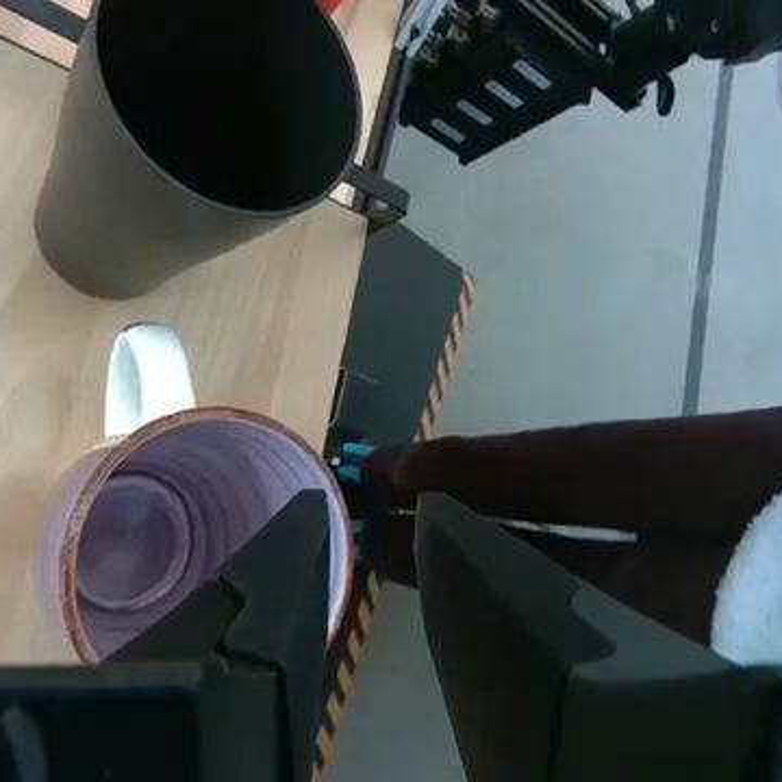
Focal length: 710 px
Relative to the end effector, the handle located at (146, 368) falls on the left.
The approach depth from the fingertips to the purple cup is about 15.2 cm.
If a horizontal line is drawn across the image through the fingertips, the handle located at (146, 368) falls above it.
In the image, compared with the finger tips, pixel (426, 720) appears lower.
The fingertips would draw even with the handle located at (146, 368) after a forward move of 10.3 cm.
